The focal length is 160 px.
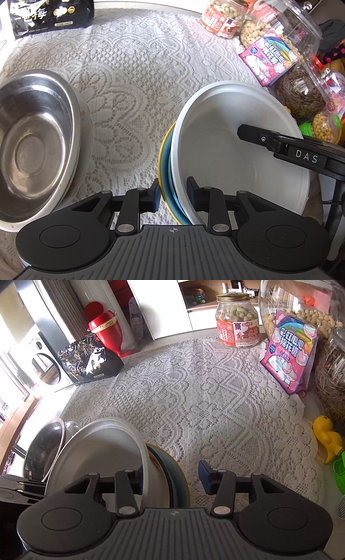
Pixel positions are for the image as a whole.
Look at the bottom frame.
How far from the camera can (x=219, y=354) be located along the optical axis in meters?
0.373

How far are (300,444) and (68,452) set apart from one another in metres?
0.312

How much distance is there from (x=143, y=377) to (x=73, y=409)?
25.0cm

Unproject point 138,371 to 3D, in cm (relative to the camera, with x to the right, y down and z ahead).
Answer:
(-10.2, -15.2, 43.2)

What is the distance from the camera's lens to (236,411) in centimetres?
25.6

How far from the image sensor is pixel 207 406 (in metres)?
0.281

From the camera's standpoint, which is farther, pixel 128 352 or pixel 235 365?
pixel 128 352

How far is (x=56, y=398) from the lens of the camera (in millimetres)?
1655

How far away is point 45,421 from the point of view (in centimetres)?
143.5

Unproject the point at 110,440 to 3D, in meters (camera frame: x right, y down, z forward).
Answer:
(-0.073, 0.018, 0.174)

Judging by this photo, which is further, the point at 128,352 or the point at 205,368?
the point at 128,352

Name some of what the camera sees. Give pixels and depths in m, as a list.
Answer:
- pink marshmallow packet (291, 351): 0.213 m
- black snack bag (86, 362): 0.431 m

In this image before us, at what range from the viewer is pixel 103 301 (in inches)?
43.33

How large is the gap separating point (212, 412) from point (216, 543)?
0.800ft

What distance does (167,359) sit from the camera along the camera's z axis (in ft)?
1.390

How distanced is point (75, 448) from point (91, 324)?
4.653 ft

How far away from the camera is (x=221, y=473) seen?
93 millimetres

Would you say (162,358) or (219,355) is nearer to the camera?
(219,355)
